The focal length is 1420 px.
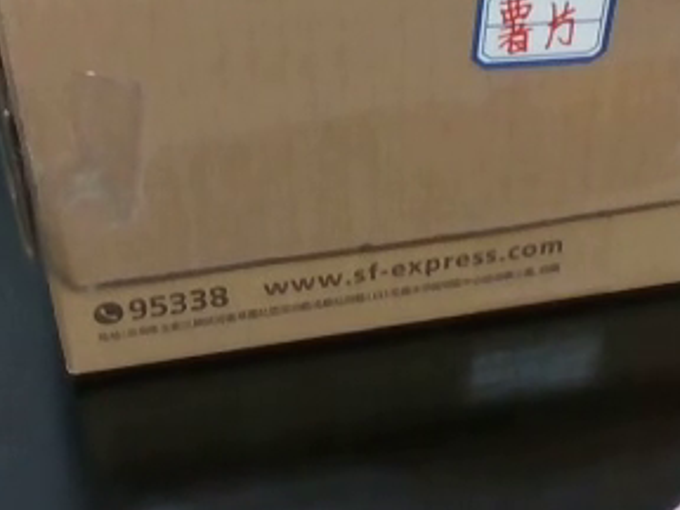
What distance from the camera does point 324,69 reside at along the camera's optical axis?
1.262 feet

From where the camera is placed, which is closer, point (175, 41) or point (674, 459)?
point (175, 41)

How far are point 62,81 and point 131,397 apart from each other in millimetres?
118

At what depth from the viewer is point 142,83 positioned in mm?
375

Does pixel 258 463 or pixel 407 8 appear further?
pixel 258 463

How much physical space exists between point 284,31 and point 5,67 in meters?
0.07

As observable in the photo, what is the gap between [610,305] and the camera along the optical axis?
18.72 inches

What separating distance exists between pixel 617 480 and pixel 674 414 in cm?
3.4

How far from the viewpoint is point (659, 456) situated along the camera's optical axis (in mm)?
425

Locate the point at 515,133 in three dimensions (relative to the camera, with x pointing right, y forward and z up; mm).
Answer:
(51, 415, 36)

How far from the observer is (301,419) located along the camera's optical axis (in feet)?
1.44

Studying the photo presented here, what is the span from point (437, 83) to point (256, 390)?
0.386 feet

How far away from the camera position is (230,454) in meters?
0.43

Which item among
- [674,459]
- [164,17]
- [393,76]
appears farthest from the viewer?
[674,459]

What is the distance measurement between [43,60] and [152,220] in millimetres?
63

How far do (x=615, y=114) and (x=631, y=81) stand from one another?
0.48 inches

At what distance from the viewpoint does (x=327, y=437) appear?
1.417ft

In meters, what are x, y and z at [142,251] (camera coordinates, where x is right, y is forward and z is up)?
(-0.057, 0.416, 0.001)

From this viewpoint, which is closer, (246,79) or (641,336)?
(246,79)

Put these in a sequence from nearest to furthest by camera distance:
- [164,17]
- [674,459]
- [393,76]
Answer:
[164,17] → [393,76] → [674,459]

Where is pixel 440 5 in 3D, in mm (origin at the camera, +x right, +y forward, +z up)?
(27, 379, 66)

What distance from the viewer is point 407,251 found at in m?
0.44

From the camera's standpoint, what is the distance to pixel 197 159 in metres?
0.40
